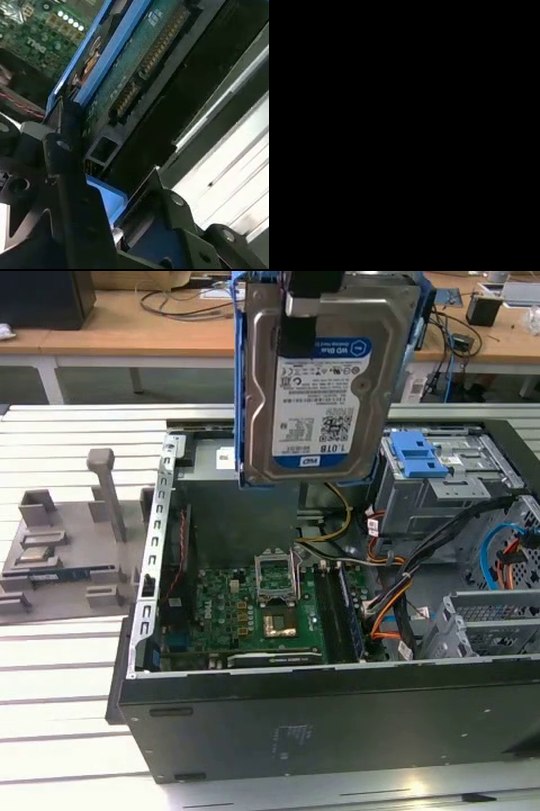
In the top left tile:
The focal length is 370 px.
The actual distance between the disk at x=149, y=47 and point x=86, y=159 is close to 4 cm.
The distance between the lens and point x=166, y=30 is 12 cm.
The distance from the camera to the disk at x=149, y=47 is 12 cm.
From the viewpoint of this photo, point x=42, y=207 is 10 cm away.
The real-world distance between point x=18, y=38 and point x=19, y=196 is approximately 39 cm.
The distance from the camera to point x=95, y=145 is 13 cm.
